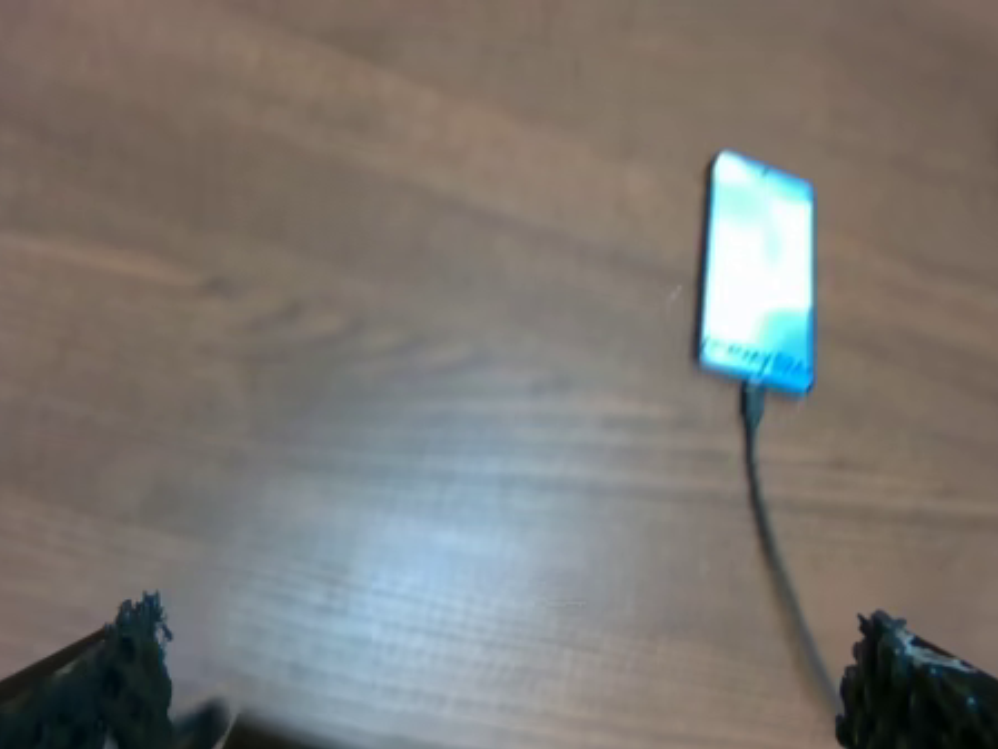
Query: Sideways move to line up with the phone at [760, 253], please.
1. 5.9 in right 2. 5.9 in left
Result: 1.
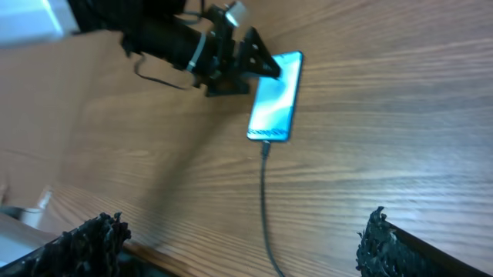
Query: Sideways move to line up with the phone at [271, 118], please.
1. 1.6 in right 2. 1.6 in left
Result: 1.
